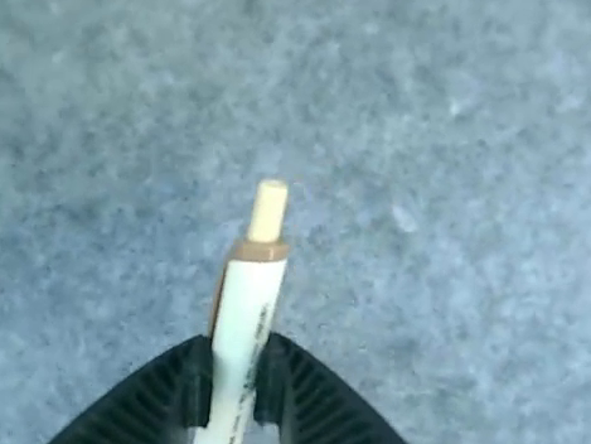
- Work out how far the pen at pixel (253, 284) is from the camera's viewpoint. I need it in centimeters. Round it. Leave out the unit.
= 12
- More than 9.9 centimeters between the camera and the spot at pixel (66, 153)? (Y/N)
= Y
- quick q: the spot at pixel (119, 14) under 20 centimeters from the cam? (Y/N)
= Y
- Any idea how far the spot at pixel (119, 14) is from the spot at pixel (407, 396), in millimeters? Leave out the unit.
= 121
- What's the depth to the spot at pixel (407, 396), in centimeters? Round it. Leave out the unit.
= 15
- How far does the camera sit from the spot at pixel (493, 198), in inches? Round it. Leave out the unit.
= 5
